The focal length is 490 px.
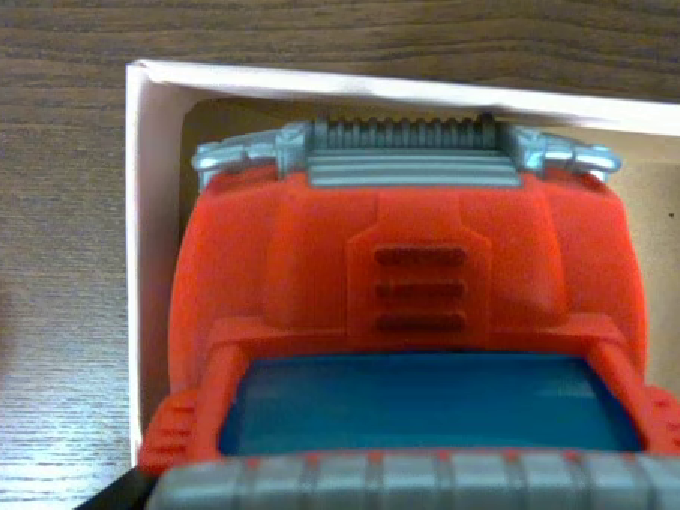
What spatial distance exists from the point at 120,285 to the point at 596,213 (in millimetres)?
167

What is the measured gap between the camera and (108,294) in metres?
0.192

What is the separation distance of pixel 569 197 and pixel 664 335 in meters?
0.100

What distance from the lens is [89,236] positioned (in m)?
0.189

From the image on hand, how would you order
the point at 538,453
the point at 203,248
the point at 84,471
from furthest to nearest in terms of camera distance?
the point at 84,471, the point at 203,248, the point at 538,453

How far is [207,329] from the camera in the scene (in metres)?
0.097

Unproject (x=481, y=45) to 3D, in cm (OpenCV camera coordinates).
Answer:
(4.5, -6.7, 15.1)

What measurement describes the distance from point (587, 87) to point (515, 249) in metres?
0.095

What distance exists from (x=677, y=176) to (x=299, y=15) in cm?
13.3

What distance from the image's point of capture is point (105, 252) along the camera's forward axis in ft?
0.620

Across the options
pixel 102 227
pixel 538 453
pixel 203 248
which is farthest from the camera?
pixel 102 227

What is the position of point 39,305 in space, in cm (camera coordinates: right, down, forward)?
(-11.5, 1.9, 19.8)

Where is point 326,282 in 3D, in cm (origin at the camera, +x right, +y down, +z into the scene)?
(-0.2, 0.5, 8.9)

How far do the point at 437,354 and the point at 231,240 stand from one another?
0.148ft

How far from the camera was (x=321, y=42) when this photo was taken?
16.1 cm

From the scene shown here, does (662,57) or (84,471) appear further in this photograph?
(84,471)

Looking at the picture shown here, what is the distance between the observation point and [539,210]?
0.281 ft

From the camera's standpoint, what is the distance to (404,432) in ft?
0.238

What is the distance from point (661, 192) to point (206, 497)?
0.513 ft

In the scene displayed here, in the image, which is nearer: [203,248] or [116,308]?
[203,248]

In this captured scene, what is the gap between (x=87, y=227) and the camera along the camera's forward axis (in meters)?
0.188

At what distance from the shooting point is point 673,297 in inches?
6.00

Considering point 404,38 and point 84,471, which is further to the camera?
point 84,471
